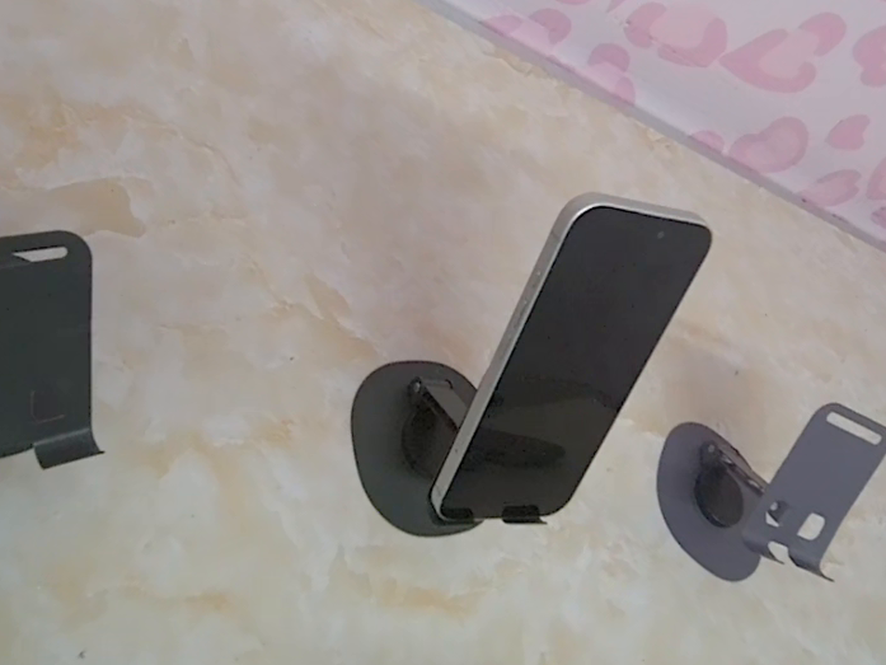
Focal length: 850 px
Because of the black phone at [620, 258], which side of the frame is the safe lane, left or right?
left
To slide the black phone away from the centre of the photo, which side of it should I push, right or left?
left
